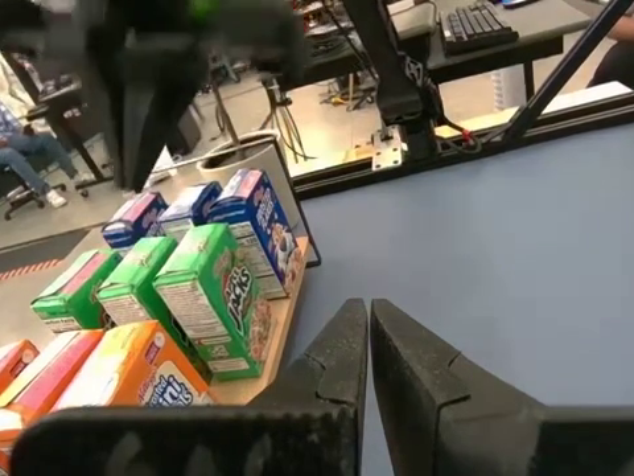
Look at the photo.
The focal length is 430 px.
> Estimate the camera's range to the spot at x=411, y=216.
591 mm or so.
> Of the spot at x=281, y=328 and the spot at x=111, y=197, which one is farther from the camera?
The spot at x=111, y=197, I'd say.
> Report the depth value at the spot at x=13, y=167.
Its depth is about 3681 mm.
> how far away is the spot at x=502, y=266 from the camera in this shot
Roughly 453 mm from the viewpoint.
